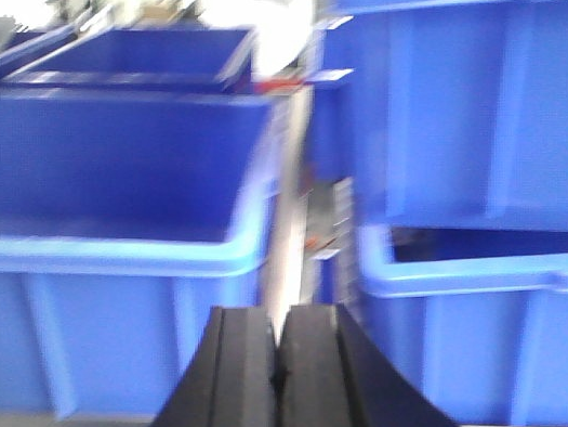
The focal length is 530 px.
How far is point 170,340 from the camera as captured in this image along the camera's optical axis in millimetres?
378

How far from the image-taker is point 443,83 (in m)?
0.33

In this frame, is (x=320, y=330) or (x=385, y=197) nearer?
(x=320, y=330)

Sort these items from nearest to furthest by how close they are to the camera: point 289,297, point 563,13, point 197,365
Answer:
point 197,365 → point 563,13 → point 289,297

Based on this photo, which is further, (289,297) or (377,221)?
(289,297)

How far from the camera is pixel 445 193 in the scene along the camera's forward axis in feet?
1.21

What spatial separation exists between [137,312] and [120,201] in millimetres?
347

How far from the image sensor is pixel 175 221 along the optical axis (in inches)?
27.14

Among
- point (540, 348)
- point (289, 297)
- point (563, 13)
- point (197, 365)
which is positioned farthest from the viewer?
point (289, 297)

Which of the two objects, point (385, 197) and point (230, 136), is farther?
point (230, 136)

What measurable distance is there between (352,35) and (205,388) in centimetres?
30.1

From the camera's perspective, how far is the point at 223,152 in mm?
635

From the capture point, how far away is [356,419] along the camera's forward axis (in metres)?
0.08

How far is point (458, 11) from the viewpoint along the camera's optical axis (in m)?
0.31

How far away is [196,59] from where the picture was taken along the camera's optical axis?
1.00 m

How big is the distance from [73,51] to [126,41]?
0.13 meters

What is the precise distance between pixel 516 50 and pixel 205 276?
23.4cm

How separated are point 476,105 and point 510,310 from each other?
13.6 cm

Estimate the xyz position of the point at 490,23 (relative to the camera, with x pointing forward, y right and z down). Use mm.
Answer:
(309, 119, -110)

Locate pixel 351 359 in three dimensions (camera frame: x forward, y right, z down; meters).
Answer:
(0.091, 0.011, 0.025)

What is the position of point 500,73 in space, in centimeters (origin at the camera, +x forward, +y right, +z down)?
(32.2, 13.0, -8.4)

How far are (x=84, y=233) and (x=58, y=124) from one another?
0.14m

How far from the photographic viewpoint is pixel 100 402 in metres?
0.41
